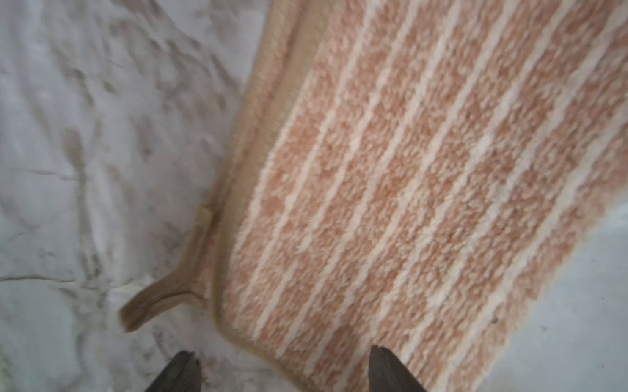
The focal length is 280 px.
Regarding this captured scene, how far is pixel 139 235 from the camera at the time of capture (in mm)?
133

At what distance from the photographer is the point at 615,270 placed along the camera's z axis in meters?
0.108

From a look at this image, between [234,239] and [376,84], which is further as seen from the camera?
[234,239]

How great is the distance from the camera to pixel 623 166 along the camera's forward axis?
100 mm

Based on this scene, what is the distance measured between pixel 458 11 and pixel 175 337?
178mm

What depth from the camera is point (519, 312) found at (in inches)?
4.54

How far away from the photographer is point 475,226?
0.111 metres

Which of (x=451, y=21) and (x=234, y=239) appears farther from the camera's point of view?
(x=234, y=239)

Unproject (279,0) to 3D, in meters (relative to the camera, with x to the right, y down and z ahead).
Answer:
(-0.013, -0.067, 0.105)

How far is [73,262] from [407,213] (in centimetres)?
17.2

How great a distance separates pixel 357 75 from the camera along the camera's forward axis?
10.5 cm

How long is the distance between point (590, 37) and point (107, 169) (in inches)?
7.40

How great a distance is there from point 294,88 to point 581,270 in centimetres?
11.9

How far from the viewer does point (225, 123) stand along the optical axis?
116 mm

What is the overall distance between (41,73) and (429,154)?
17.7cm

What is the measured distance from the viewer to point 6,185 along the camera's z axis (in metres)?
0.139

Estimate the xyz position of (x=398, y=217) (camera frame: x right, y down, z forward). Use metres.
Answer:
(0.032, 0.008, 0.114)

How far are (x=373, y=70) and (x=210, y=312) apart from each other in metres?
0.122

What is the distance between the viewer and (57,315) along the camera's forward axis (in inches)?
5.98

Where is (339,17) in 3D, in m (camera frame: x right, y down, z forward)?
(0.008, -0.059, 0.103)
